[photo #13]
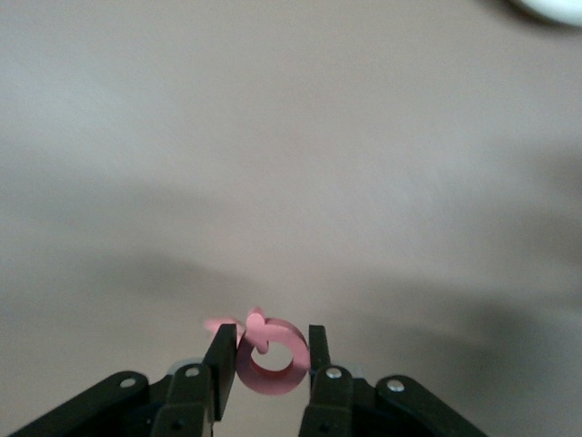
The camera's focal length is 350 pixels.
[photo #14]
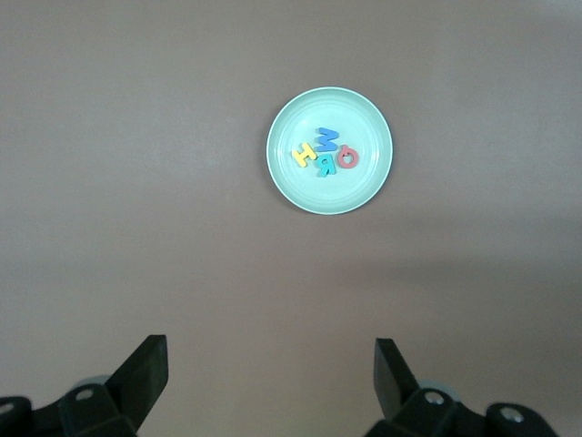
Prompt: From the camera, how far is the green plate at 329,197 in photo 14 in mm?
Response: ~588 millimeters

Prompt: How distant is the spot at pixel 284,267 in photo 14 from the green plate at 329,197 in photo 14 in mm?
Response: ~144 millimeters

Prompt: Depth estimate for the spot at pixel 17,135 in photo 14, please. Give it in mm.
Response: ~591 millimeters

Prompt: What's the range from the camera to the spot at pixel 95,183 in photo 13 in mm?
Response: ~276 millimeters

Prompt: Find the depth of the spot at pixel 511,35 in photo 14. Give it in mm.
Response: ~557 millimeters

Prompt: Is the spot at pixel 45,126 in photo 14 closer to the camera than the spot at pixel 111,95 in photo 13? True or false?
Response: false

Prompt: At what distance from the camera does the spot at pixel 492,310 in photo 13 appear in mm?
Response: ~296 millimeters

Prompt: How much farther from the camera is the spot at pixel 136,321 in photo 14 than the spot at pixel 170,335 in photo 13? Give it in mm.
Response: 343 millimeters

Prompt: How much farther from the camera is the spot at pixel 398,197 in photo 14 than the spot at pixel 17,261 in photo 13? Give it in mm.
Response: 316 millimeters

